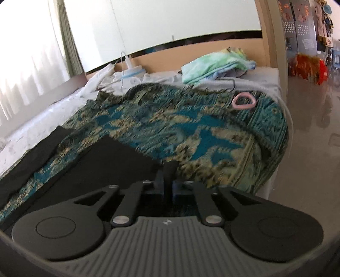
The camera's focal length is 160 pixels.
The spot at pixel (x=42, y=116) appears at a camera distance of 889 mm.
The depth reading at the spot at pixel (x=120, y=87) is 631 mm.
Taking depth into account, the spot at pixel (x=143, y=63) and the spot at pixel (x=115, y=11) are 392 mm apart.
